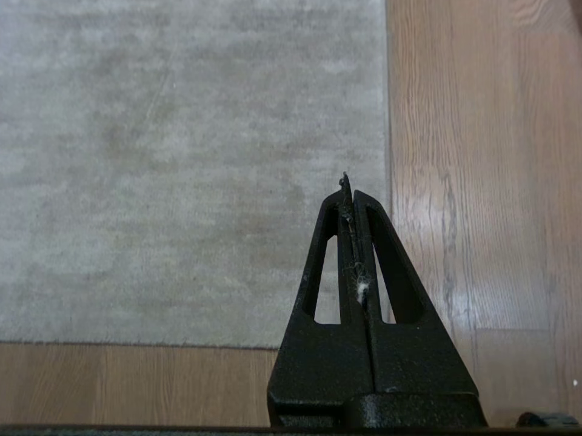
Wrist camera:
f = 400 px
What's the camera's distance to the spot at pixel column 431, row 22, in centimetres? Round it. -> 81 centimetres
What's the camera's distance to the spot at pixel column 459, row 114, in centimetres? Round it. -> 75 centimetres
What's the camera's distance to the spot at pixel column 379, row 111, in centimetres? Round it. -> 76 centimetres
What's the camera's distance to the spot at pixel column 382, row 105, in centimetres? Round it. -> 76 centimetres
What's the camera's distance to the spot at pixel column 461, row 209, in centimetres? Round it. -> 70 centimetres
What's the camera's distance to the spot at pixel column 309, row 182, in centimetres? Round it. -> 73 centimetres
